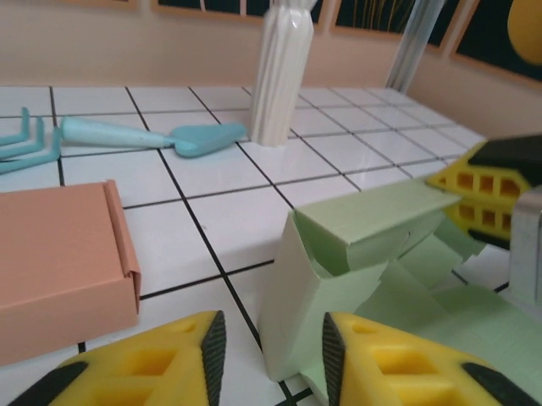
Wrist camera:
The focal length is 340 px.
(1) Should you shift left or right to be lined up with the box @ (x=70, y=278)?
Solution: left
(2) If the gripper moves 0.03 metres in the direction it points, is it still short of the box @ (x=70, y=278), or not? Answer yes or no.
Solution: Yes
